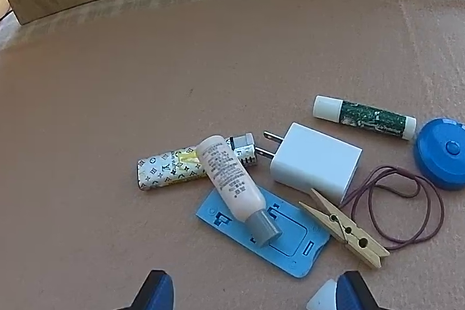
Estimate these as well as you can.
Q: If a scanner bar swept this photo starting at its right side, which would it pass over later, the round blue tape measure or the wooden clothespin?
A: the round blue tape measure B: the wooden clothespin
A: B
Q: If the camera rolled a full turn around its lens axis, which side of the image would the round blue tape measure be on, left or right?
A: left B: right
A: B
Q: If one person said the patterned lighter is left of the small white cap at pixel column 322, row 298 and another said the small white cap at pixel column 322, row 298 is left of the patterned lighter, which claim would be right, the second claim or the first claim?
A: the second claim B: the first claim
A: B
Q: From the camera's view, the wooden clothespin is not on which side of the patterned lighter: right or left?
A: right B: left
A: B
